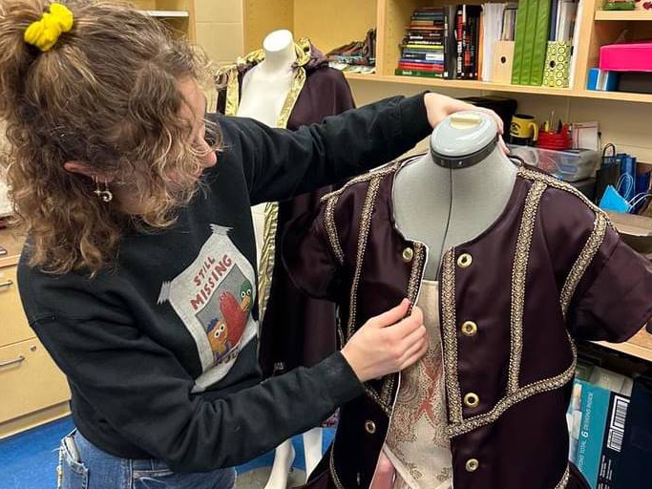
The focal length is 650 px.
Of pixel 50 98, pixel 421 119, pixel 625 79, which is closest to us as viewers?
pixel 50 98

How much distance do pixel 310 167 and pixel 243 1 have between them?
1714mm

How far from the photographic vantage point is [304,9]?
2820 mm

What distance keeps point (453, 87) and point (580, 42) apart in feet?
1.63

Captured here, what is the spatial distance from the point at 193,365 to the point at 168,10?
7.18 ft

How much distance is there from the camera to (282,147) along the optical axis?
1118 mm

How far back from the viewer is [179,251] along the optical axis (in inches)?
36.5

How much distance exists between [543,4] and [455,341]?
135 cm

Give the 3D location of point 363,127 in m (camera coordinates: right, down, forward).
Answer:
(0.06, -0.20, 1.12)

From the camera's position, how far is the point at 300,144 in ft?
3.71

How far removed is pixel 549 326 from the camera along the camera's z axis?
871 millimetres

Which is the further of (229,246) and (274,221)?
(274,221)

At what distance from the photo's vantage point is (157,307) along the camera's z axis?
90cm

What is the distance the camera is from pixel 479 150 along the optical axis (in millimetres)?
840

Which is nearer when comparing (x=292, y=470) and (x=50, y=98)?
(x=50, y=98)

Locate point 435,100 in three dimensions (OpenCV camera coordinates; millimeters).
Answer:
(177, -231, 1052)

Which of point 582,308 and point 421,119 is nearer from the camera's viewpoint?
point 582,308

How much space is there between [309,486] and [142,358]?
0.41 meters

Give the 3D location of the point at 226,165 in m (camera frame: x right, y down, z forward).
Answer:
(-0.15, -0.12, 1.01)

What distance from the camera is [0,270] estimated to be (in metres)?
2.32

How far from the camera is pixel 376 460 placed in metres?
0.97

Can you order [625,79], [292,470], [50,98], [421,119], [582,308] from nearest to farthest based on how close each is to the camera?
[50,98]
[582,308]
[421,119]
[625,79]
[292,470]

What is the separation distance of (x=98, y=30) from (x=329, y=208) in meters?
0.41
